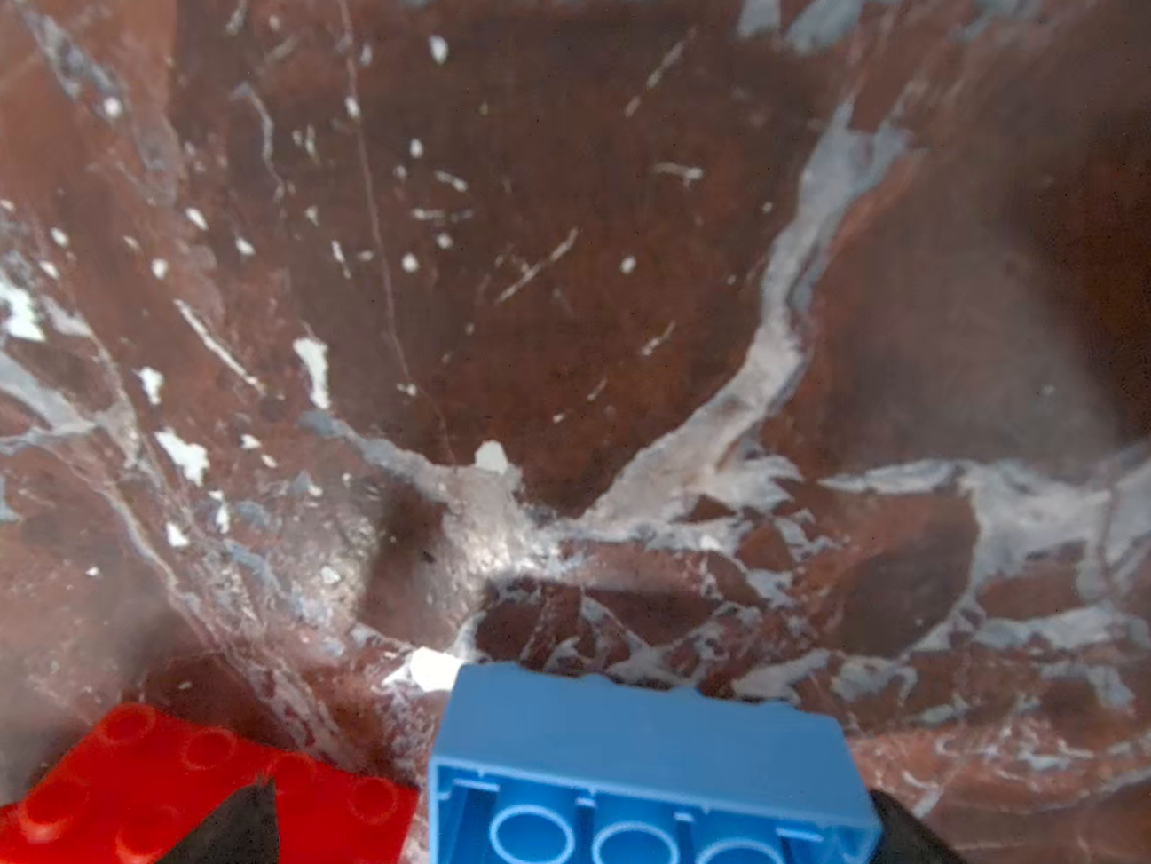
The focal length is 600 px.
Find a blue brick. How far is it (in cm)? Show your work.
Pixel: (647, 823)
Edges: (428, 776), (875, 851)
Span in the image = sqrt((875 - 428)**2 + (851 - 776)**2) = 453 px
Actual span ~ 6.5 cm
Depth = focal length * actual span / span in the image = 600 * 6.5 / 453 = 8.6 cm
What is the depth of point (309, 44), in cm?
7.4
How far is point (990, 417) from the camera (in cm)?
8.3
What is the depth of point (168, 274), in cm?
8.7
